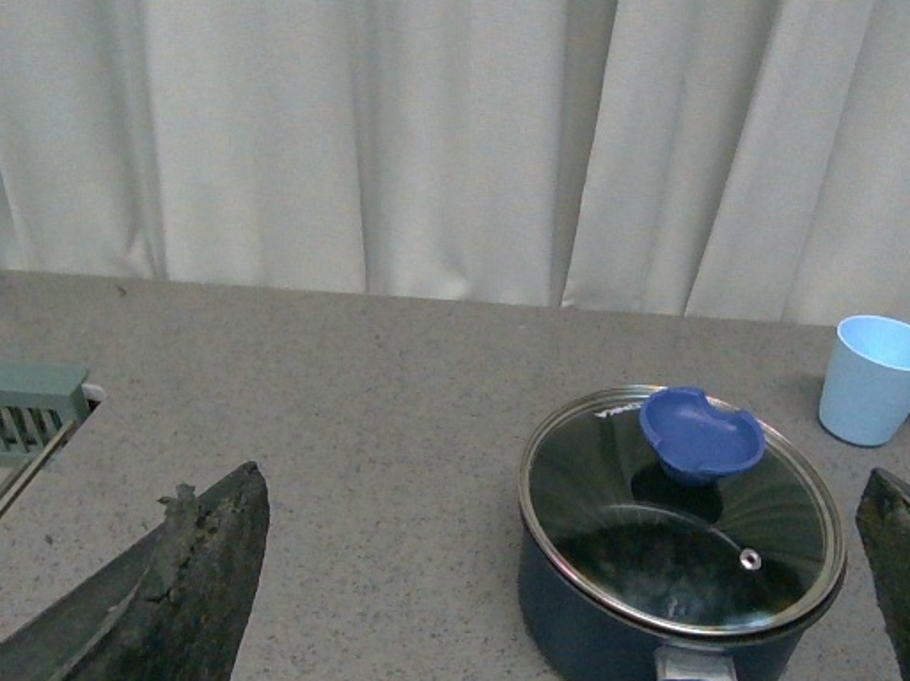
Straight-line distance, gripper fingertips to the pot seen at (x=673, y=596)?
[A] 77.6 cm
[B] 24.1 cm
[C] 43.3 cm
[B]
